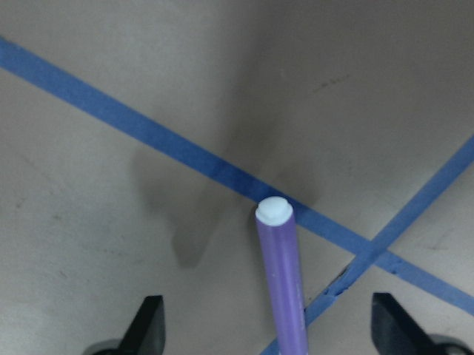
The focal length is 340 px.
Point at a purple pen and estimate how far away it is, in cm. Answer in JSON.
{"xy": [274, 214], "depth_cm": 13.9}
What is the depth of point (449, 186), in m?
0.151
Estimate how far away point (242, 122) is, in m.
0.131
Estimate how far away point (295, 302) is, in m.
0.163
